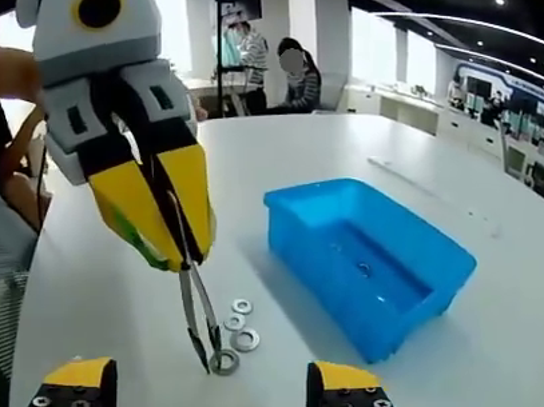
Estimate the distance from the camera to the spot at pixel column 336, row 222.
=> Estimated at 31.4 cm.
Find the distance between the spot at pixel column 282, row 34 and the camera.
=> 398.6 cm.
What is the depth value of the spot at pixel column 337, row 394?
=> 7.7 cm, roughly.
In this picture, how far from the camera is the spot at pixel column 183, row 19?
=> Maybe 339.7 cm.
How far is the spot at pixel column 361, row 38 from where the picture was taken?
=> Roughly 421.7 cm.
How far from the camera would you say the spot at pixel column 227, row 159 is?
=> Its depth is about 50.1 cm.
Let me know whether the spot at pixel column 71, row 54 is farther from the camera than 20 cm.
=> no
